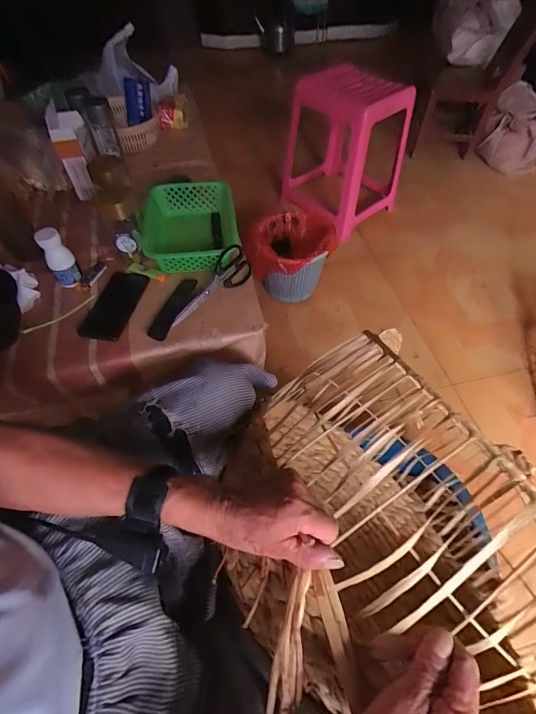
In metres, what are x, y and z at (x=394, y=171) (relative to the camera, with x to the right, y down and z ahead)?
(0.520, -0.763, 1.505)

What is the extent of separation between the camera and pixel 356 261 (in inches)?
50.30

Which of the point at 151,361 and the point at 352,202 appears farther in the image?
the point at 352,202

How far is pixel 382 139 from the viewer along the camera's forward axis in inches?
54.43

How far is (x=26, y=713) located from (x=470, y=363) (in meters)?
1.286

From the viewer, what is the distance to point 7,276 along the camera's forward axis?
619 mm

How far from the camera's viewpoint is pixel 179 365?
666 millimetres

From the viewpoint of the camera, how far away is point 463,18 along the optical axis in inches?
62.99

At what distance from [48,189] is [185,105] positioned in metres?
0.478

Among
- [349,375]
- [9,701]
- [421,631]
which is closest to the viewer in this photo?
[9,701]

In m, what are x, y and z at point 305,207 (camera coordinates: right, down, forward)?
(0.161, -0.646, 1.579)

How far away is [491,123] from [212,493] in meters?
2.028

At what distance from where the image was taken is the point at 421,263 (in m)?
1.360

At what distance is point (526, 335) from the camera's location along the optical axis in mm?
1169

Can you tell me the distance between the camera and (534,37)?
56.15 inches

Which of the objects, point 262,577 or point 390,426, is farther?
point 390,426

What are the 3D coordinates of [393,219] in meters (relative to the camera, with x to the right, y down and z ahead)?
(0.506, -0.554, 1.476)

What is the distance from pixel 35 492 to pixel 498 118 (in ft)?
7.073

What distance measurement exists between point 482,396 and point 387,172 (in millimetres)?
1004

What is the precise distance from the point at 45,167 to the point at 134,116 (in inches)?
14.37

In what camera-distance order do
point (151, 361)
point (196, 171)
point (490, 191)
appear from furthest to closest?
point (490, 191) → point (196, 171) → point (151, 361)

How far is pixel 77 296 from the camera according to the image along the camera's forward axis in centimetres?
70.7

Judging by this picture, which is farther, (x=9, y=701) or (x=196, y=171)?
(x=196, y=171)
